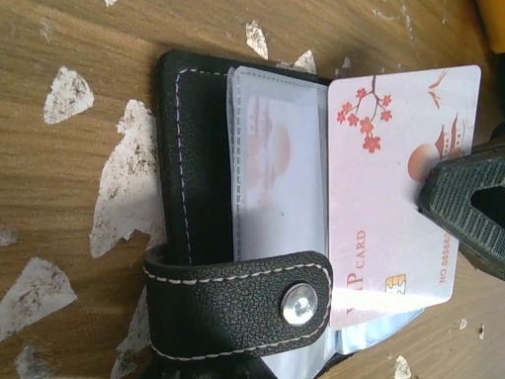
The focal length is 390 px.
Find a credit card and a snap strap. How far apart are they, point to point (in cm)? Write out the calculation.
Credit card: at (382, 184), depth ≈ 12.6 cm
Snap strap: at (234, 311), depth ≈ 7.7 cm
Gap in the image plane ≈ 6.1 cm
Depth gap = 12.6 - 7.7 = 4.9 cm
Straight-line distance = sqrt(gap in the image plane^2 + depth gap^2) = sqrt(6.1^2 + 4.9^2) = 7.8 cm
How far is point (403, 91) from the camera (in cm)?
11.9
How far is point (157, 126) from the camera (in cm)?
8.6
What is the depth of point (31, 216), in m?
0.07
